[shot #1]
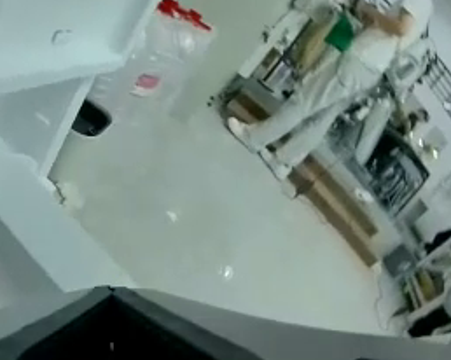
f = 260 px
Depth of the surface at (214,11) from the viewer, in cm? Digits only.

117.8

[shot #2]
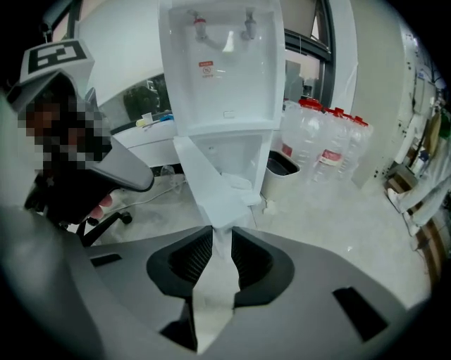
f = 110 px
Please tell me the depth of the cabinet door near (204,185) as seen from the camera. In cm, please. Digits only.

13.5

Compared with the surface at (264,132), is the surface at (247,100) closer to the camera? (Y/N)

Y.

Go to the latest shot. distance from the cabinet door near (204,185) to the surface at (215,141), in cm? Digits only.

29.0

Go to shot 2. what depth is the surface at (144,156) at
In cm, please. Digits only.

67.9

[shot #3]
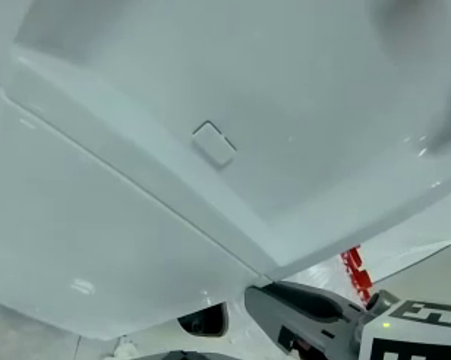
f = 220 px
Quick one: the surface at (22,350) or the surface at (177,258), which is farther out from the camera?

surface at (22,350)

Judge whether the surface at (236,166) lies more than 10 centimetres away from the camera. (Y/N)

Y.

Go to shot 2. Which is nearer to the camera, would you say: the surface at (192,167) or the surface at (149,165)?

surface at (192,167)

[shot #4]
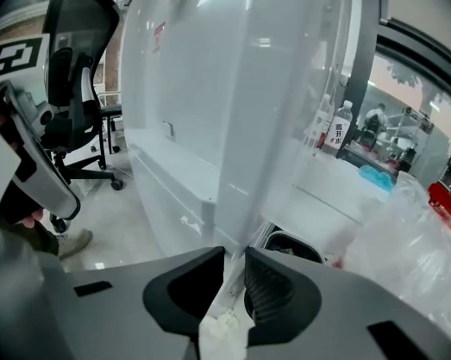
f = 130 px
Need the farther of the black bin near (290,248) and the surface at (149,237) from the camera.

surface at (149,237)

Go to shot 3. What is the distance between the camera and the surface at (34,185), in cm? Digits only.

11.3

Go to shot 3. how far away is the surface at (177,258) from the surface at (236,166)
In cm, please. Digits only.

8.5

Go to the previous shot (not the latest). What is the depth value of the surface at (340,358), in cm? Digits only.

13.6

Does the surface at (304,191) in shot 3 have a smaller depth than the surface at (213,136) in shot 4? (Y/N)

N.

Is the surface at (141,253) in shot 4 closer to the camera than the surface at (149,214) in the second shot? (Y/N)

Y.

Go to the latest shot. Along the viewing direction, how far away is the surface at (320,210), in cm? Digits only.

35.0

